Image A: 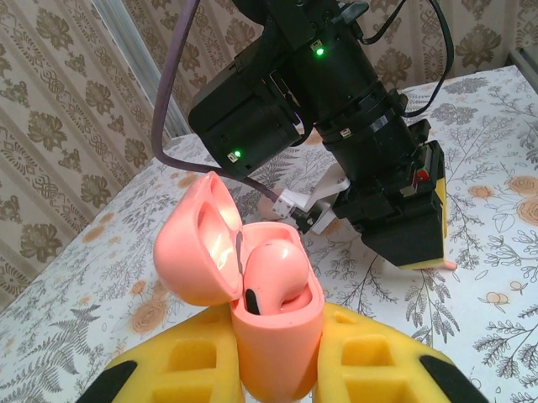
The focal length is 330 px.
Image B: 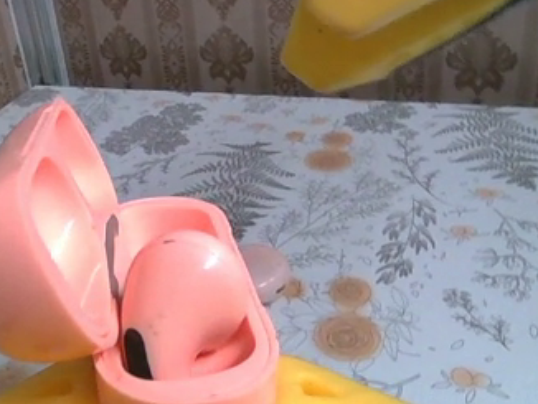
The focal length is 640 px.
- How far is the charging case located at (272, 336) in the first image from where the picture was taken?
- Roughly 6.5 centimeters from the viewpoint.
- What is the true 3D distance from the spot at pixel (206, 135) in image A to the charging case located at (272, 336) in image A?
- Roughly 18.4 centimeters in a straight line.
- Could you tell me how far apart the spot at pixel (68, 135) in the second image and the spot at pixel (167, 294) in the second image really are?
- About 4.1 centimeters apart.
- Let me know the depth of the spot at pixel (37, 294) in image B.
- Looks like 5.9 centimeters.
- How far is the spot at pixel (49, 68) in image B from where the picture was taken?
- It's about 82.3 centimeters away.
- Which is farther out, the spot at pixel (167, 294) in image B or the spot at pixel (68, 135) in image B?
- The spot at pixel (68, 135) in image B is farther.
